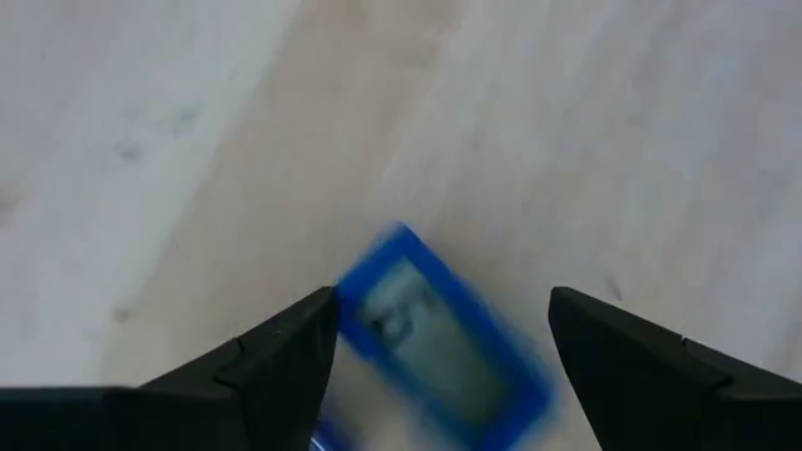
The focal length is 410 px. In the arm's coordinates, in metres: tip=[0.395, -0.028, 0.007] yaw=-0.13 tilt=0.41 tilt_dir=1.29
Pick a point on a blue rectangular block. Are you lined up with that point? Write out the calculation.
Blue rectangular block: pixel (437, 332)
Going straight down, the gripper lands at: (435, 295)
Offset right in the picture ≈ 0.000 m
Offset up in the picture ≈ -0.011 m
Picture right, in the arm's axes = (cos(yaw), sin(yaw)) = (cos(-0.13), sin(-0.13)) = (0.992, -0.130)
Picture up, in the arm's axes = (-sin(yaw), cos(yaw)) = (0.130, 0.992)
Move = offset right · picture right + offset up · picture up = 0.000 · (0.992, -0.130) + (-0.011) · (0.130, 0.992) = (-0.001, -0.011) m
Goal = tip + move = (0.395, -0.028) + (-0.001, -0.011) = (0.394, -0.039) m
Length of the move = √((-0.001)² + (-0.011)²) = 0.011 m
Lined up (within 0.02 m)? 0.011 < 0.02, so yes
